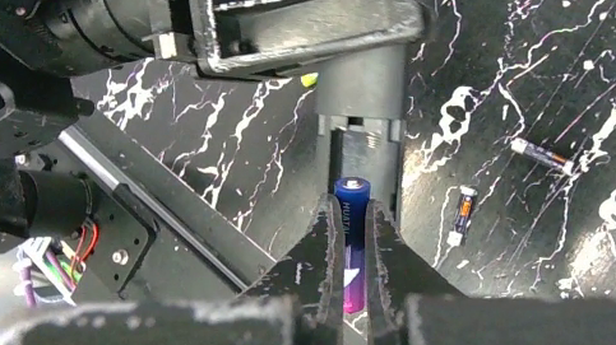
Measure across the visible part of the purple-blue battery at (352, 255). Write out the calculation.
Physical span ≈ 3.8 cm
Opposite edges: (352, 177), (352, 312)
Apparent span = 312 - 177 = 135 px
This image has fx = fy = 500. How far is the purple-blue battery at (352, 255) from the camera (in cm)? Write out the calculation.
Distance from the camera = focal length · physical span / apparent span = 500 · 3.8 / 135 = 14.1 cm
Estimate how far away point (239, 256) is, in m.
0.43
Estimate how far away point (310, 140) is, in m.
0.42
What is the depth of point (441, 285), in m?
0.09
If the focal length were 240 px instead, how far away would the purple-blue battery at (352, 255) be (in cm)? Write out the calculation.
Distance from the camera = focal length · physical span / apparent span = 240 · 3.8 / 135 = 6.8 cm
